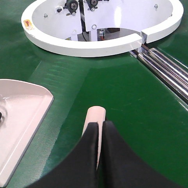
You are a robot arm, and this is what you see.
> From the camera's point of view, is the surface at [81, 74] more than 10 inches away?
yes
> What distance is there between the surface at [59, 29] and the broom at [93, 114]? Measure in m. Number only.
0.720
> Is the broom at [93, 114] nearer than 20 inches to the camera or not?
yes
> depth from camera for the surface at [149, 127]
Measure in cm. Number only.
41.1
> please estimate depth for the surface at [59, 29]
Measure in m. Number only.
0.969
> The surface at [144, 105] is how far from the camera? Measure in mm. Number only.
454
